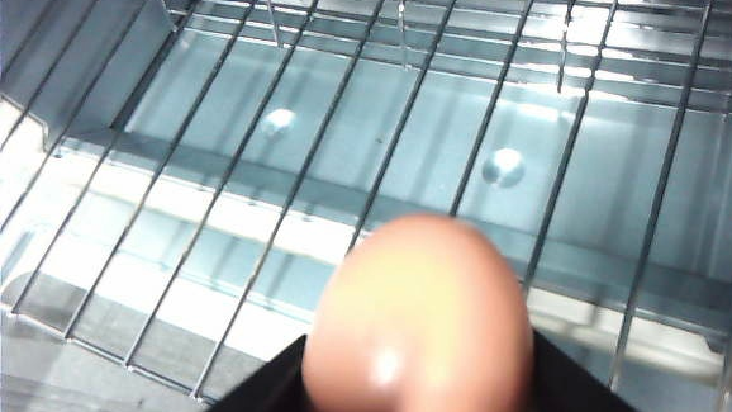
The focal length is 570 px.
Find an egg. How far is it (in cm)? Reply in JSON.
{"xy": [418, 354], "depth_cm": 9.2}
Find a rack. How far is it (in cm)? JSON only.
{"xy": [649, 24], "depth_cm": 22.4}
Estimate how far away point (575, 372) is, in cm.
9.9
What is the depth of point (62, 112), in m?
0.259
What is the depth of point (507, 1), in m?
0.238
